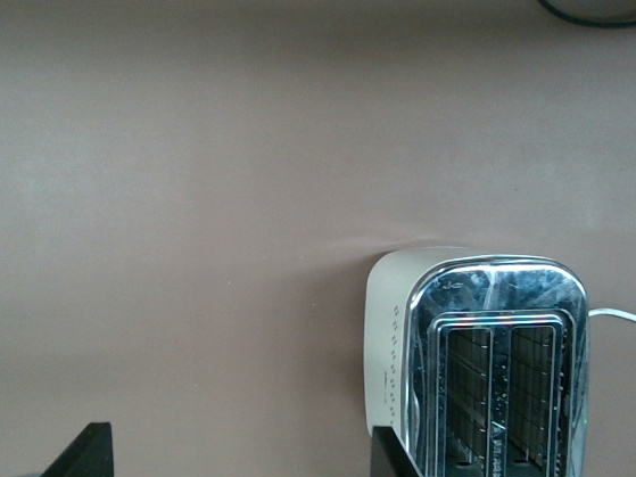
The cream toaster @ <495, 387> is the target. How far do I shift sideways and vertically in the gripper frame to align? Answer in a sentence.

You'd move 19.3 centimeters to the right and 5.4 centimeters down.

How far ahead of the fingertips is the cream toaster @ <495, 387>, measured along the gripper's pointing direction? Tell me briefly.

18.7 centimeters in the pointing direction.

